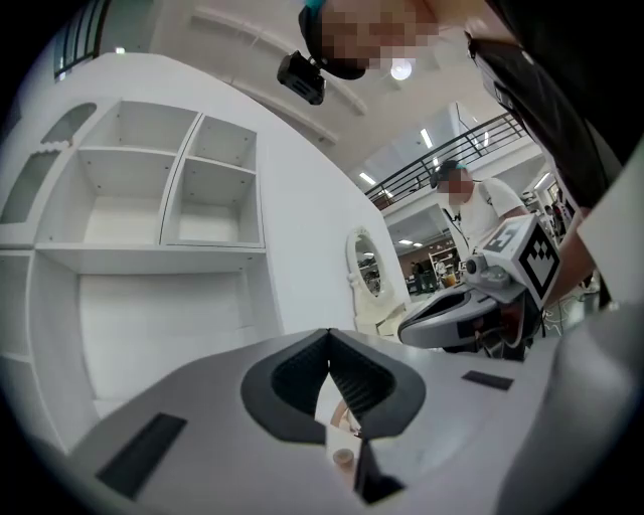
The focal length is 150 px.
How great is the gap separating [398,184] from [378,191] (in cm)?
66.7

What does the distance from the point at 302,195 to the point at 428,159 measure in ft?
15.187

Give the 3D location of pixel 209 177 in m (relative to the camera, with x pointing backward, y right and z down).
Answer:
(-0.448, -0.424, -0.286)

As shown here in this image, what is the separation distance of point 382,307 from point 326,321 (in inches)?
23.58

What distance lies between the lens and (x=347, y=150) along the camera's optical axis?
4.560 metres

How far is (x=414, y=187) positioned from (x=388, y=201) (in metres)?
0.885

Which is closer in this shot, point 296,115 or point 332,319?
point 332,319

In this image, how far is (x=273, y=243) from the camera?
78.3cm

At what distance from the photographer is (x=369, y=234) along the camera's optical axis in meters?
1.521

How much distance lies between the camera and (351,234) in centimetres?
133.5

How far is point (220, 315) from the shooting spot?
50.1 cm

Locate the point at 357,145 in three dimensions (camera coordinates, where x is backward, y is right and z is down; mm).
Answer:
(-4347, 1117, -3642)

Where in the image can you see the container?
(343, 456)

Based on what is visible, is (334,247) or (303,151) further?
(303,151)

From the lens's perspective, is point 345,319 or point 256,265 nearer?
point 256,265

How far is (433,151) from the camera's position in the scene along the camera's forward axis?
324.2cm

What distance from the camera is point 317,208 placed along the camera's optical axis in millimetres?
1183

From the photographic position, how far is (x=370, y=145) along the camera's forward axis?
4.153 metres
